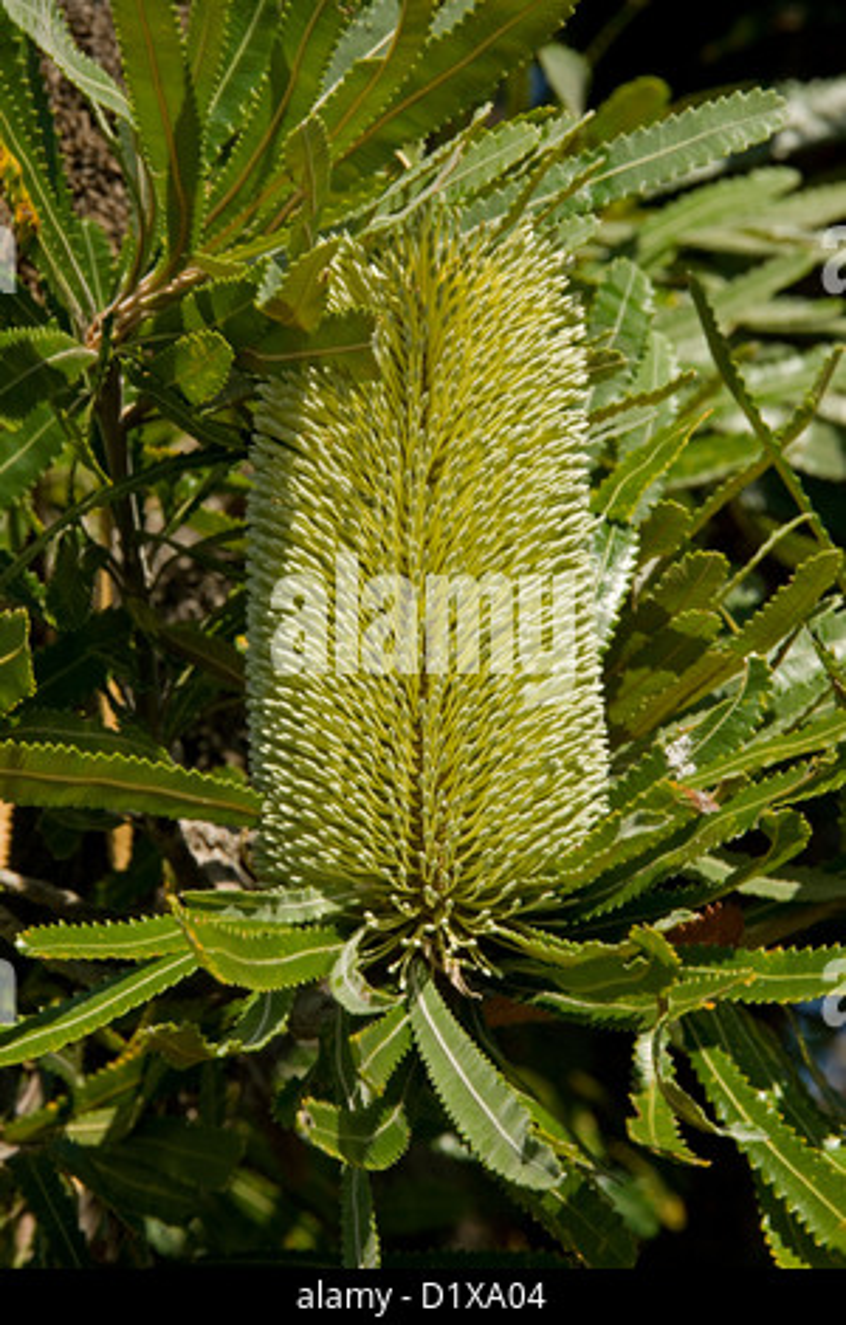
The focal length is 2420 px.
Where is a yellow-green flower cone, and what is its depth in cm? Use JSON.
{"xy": [446, 517], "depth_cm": 56.2}
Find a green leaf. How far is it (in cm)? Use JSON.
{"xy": [480, 1098], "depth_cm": 52.5}
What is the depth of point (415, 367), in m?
0.57
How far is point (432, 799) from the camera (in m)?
0.55
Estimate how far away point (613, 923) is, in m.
0.57
